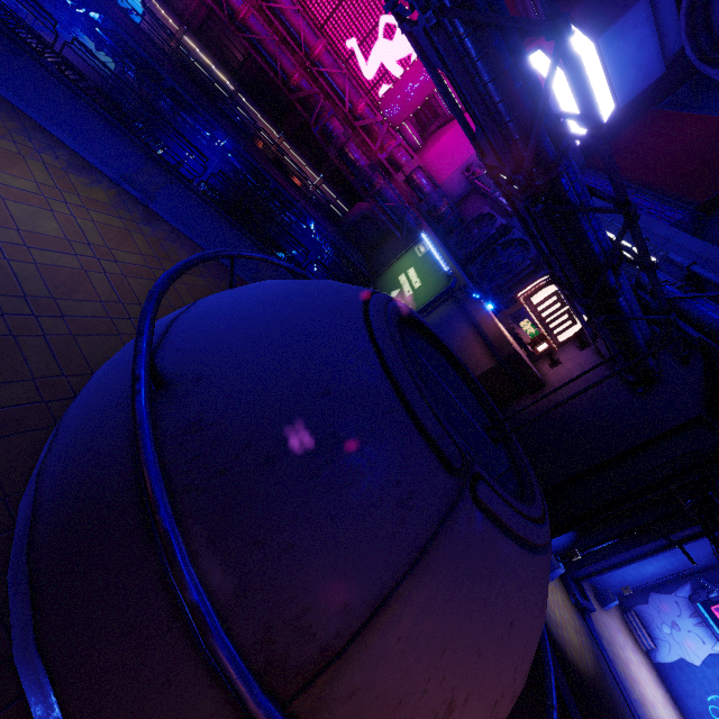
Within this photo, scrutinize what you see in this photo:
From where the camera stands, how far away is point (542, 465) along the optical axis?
16.0 m

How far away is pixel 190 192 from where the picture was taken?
46.8ft

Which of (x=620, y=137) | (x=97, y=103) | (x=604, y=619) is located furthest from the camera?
(x=620, y=137)

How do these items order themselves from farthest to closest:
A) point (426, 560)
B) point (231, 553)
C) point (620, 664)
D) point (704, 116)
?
point (704, 116) → point (620, 664) → point (426, 560) → point (231, 553)

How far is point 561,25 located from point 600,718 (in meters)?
22.2

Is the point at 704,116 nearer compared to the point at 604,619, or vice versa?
the point at 604,619

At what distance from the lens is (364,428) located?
10.7 feet

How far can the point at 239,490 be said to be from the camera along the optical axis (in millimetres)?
2906

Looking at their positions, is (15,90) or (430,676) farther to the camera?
(15,90)

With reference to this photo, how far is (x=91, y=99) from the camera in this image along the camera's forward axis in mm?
12422

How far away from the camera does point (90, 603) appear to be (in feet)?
9.34

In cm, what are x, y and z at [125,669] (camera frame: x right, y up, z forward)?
(-178, -235, 273)

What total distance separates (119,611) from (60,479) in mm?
1463

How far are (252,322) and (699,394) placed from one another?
17009 millimetres

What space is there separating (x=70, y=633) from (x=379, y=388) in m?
3.25

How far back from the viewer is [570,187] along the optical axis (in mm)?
9430

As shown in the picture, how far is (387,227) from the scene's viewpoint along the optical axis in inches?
1297

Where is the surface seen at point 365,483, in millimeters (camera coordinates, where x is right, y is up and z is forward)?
(52, -1054, 3053)

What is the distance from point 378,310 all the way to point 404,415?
5.26 feet

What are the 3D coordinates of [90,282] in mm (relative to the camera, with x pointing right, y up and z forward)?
(-5894, 1686, 7875)

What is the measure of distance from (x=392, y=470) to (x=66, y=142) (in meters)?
13.0

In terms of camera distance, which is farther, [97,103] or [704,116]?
[704,116]

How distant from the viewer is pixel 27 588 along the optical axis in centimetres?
327
